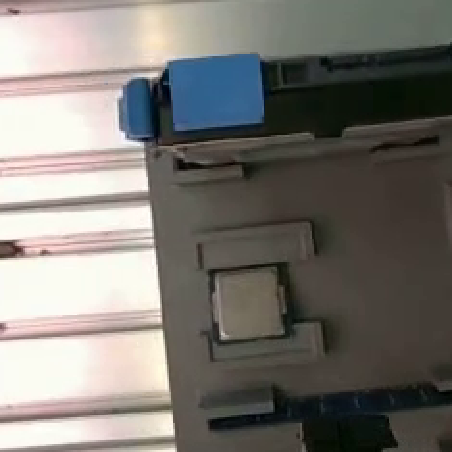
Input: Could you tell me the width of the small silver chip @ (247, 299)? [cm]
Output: 3.2
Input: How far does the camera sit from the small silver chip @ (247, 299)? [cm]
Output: 35.8
